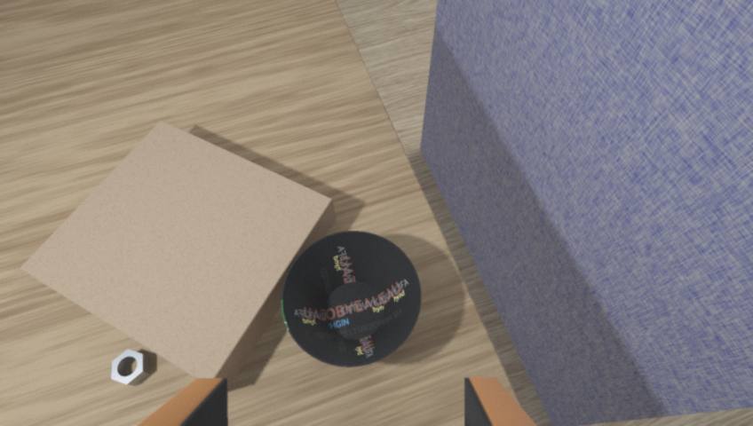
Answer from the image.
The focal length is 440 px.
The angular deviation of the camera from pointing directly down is 28 deg.
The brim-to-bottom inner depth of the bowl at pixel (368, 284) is 2 inches.
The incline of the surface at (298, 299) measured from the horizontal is 59 deg.
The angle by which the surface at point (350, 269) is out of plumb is 34 deg.
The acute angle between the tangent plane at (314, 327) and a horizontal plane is 57 deg.
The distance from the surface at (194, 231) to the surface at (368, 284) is 7 inches.
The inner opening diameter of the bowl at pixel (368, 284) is 4 inches.
